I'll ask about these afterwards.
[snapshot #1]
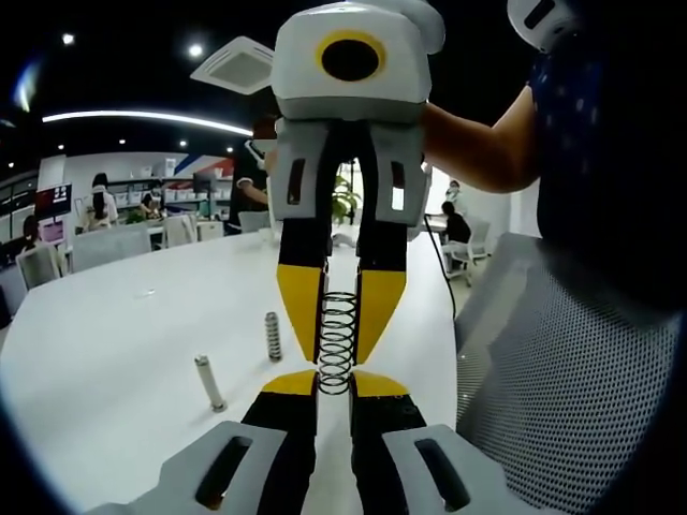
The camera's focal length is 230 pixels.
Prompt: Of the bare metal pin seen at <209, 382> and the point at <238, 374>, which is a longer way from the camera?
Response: point at <238, 374>

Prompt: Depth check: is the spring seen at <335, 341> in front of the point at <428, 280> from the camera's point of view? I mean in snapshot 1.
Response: yes

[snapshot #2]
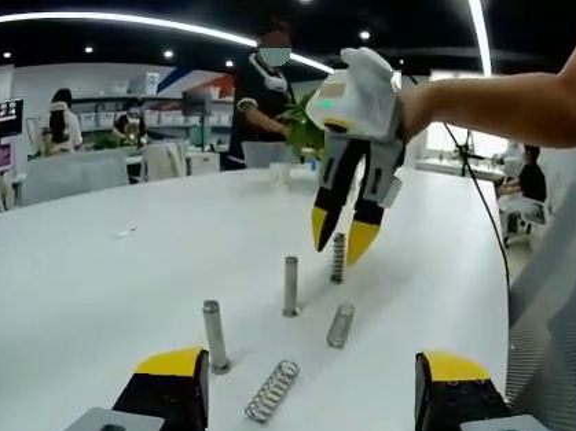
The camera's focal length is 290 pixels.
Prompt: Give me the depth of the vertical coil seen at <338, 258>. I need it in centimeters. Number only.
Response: 32.6

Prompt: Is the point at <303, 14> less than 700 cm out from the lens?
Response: yes

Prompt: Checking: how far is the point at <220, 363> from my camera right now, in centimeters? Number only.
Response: 18.7

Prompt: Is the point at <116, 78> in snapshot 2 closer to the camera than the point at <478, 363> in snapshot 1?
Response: no

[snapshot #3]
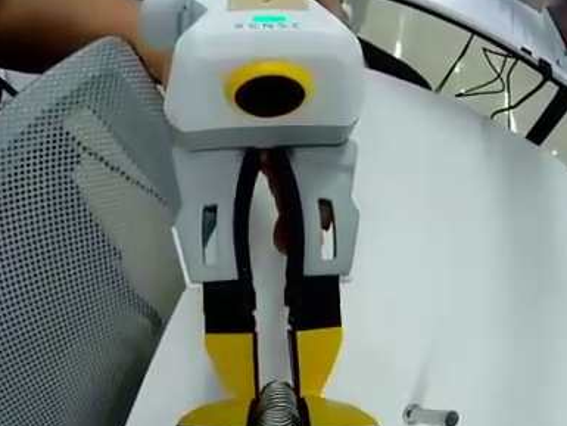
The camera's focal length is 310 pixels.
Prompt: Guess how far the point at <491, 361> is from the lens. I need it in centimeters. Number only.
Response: 20.2

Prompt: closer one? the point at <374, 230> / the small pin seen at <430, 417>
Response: small pin seen at <430, 417>

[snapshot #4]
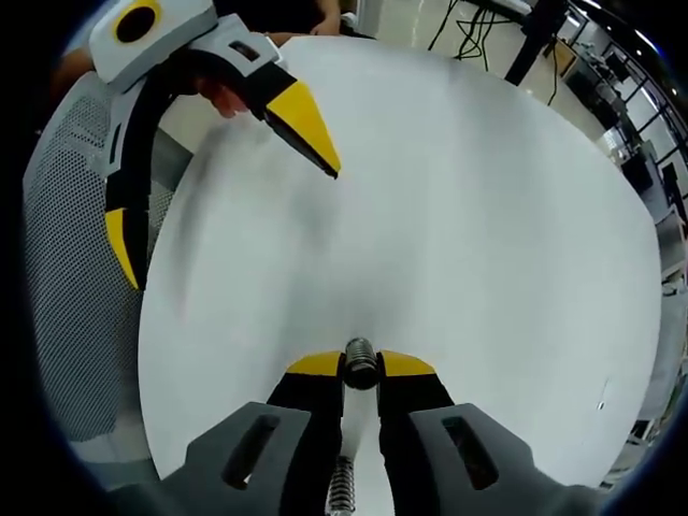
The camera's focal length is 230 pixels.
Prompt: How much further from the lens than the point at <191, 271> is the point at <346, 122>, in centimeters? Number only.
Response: 3.5

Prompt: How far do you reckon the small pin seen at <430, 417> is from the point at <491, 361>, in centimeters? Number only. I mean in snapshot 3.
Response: 10.2

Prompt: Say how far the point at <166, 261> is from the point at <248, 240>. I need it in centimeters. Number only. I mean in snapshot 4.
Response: 8.7

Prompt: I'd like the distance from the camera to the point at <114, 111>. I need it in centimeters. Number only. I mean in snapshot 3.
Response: 17.5

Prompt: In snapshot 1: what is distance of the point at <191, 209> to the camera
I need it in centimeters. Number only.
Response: 367.6

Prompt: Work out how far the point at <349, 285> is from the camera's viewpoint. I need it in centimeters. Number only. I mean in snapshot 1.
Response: 49.8

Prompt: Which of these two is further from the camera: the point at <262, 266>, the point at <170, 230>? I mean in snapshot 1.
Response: point at <170, 230>

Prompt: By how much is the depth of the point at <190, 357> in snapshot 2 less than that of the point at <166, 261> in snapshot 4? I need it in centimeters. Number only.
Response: 4.9

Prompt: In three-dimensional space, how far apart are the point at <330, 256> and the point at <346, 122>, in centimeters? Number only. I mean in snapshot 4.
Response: 12.5

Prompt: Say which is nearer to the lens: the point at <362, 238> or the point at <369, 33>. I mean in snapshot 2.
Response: point at <362, 238>

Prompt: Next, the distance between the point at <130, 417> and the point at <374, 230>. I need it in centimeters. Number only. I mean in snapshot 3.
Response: 25.3

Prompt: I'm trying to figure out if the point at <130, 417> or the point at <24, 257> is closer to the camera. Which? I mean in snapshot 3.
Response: point at <24, 257>

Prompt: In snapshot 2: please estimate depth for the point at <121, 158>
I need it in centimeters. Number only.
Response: 112.3

